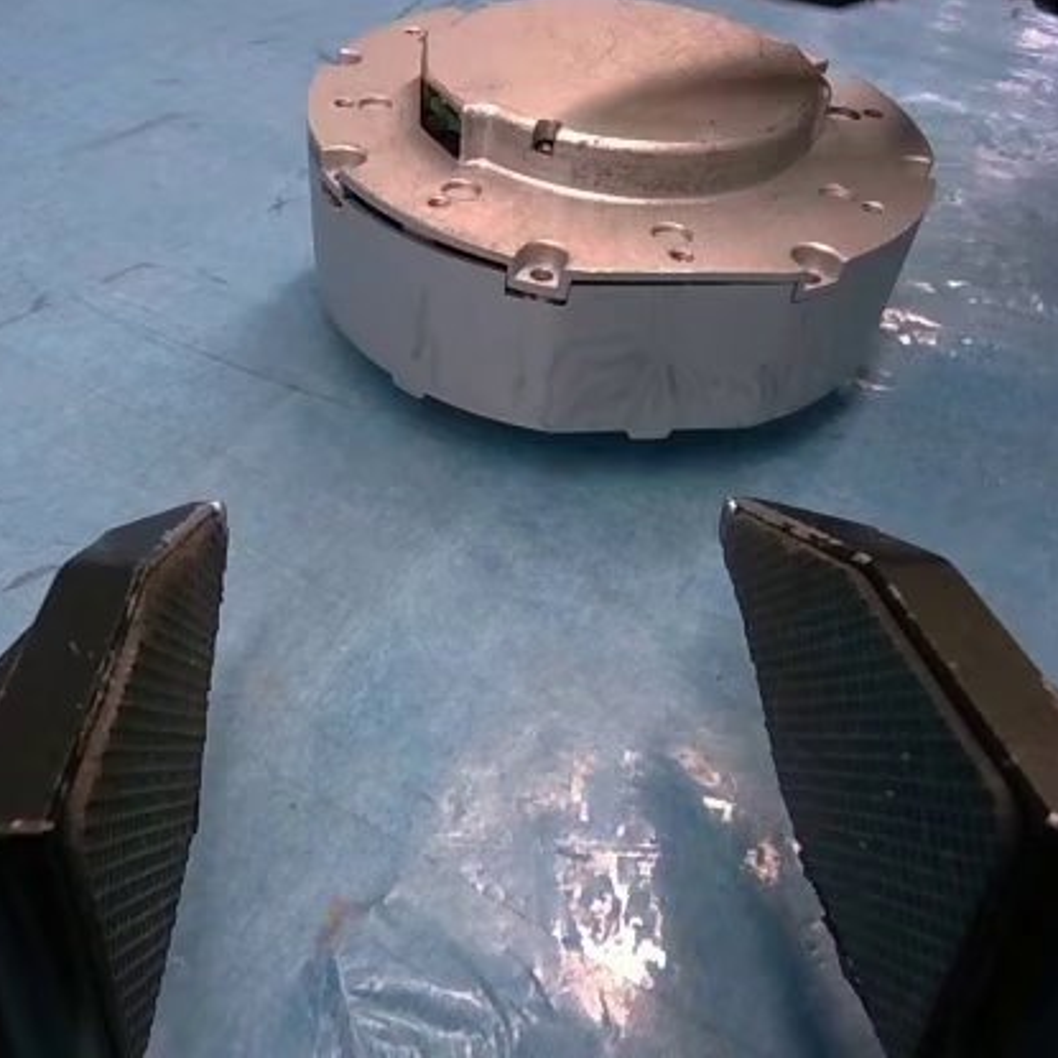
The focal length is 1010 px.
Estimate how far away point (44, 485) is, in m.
0.145
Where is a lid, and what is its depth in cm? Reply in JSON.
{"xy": [620, 103], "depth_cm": 14.0}
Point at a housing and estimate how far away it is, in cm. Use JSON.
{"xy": [595, 322], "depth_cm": 12.8}
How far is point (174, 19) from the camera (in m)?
0.290
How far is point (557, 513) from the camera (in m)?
0.142
